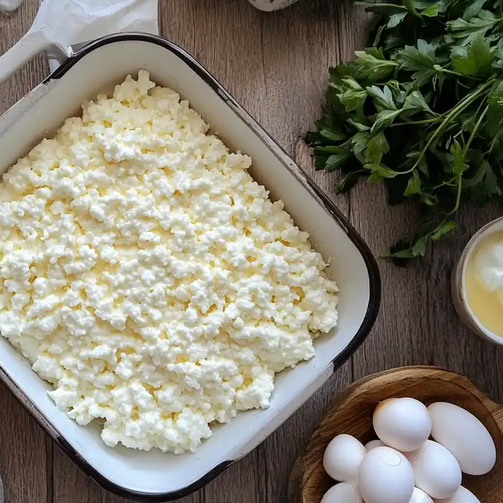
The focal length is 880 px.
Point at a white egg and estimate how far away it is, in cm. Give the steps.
Pixel: (462, 437)
Opposite edges: (433, 403), (491, 469)
Size in pixels = √((491 − 433)² + (469 − 403)²) = 88 px
Physical size ≈ 4.6 cm
Distance from the camera = focal length × physical size ÷ size in pixels = 880 × 4.6 ÷ 88 = 46.0 cm
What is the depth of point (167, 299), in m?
0.451
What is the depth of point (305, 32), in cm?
51.4
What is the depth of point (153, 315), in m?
0.447
